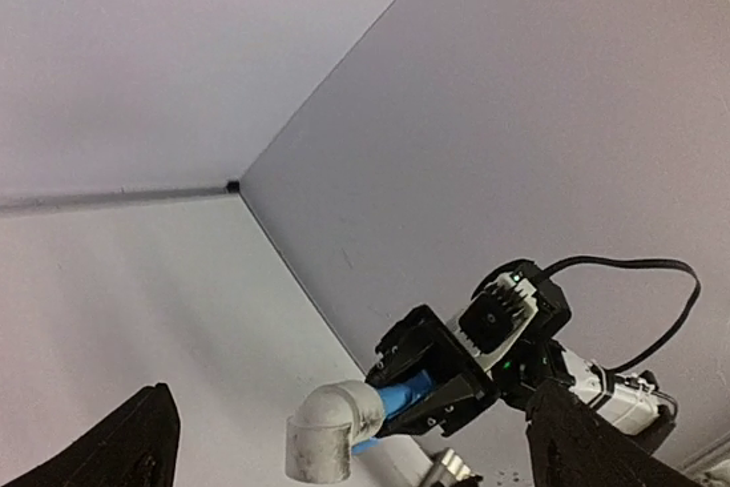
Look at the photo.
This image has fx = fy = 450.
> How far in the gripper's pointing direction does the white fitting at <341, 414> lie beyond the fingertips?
Around 3.0 in.
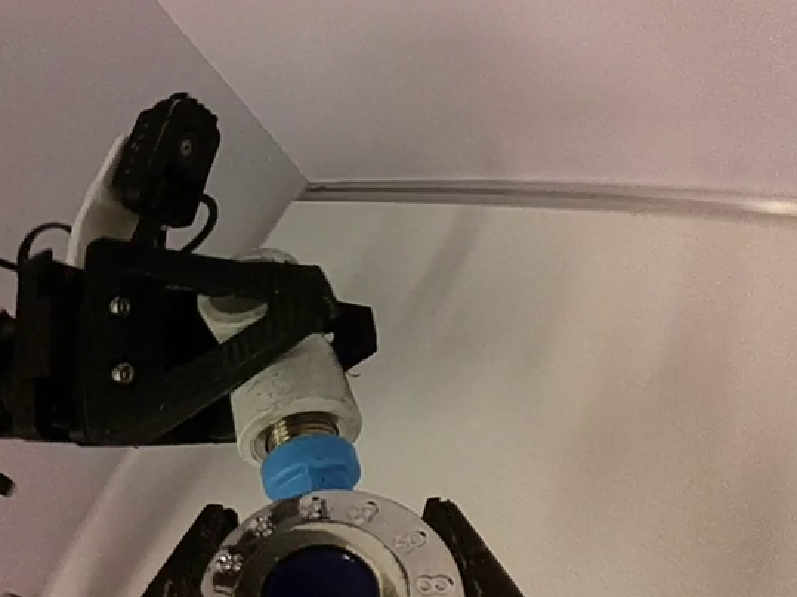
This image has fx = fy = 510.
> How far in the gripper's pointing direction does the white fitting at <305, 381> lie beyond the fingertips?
Around 1.9 in.
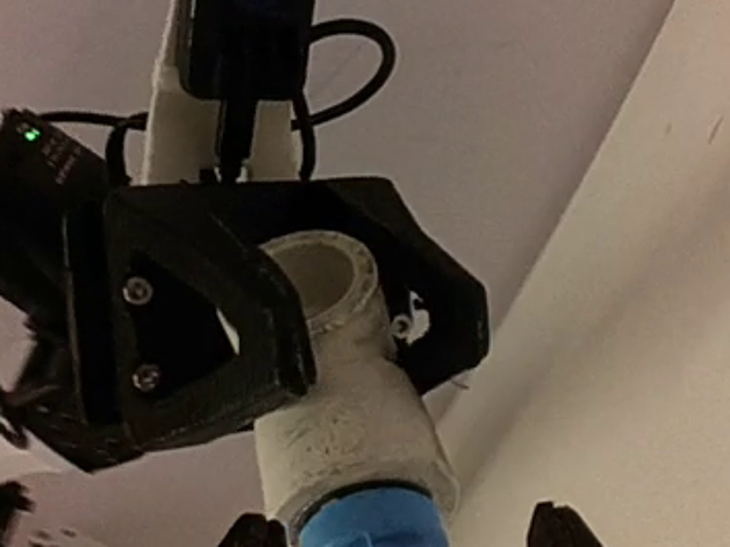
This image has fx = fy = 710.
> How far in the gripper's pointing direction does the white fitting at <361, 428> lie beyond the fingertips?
Around 1.1 in.
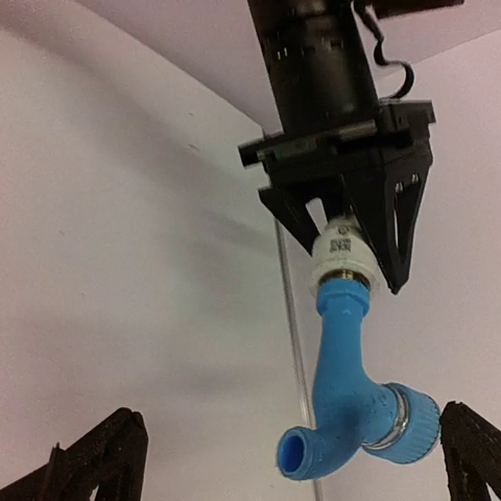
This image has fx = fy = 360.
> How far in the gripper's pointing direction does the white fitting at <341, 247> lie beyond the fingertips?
Around 4.0 in.
